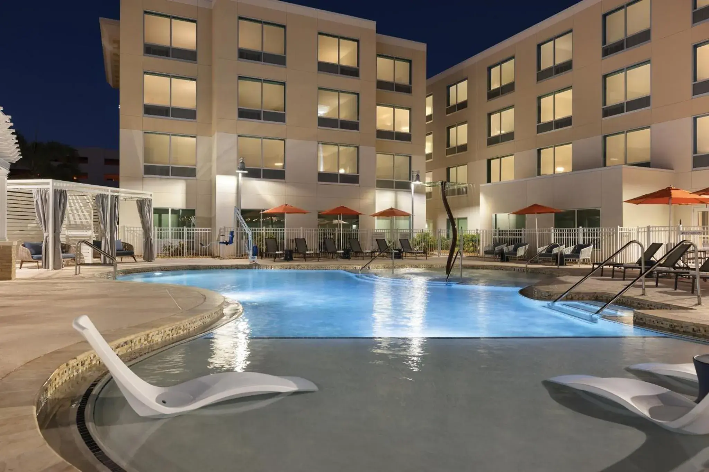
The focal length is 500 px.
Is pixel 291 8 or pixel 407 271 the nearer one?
pixel 407 271

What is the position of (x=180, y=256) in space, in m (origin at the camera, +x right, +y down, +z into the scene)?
(-7.28, 0.84, 20.97)

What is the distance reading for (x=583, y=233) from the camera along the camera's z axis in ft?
60.2

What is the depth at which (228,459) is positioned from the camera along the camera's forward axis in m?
3.09

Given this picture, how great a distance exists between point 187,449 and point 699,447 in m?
3.28

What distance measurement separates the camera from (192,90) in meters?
22.6

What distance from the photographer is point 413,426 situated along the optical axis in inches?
142

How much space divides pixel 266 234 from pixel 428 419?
1835 cm

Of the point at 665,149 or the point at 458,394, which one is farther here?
the point at 665,149

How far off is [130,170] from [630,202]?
19.1 meters

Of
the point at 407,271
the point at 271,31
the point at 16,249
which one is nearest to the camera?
the point at 16,249

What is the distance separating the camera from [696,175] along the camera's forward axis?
18.3 m

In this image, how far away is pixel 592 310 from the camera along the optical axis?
27.4ft

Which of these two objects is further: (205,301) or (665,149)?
(665,149)

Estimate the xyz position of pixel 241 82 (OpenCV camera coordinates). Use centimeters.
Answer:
(-507, -689, 2238)

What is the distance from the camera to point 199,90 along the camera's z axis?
73.8 ft

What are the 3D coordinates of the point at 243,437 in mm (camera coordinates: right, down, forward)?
(-748, 1363, 3371)

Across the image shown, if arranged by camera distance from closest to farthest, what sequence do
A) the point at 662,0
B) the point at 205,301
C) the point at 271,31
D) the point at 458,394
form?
the point at 458,394
the point at 205,301
the point at 662,0
the point at 271,31

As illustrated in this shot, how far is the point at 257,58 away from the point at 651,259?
57.8ft

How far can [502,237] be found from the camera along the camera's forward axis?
21828 millimetres

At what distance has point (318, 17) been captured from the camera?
23562 millimetres

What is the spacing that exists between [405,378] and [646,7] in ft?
70.4

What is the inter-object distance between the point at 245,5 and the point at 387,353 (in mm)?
20711
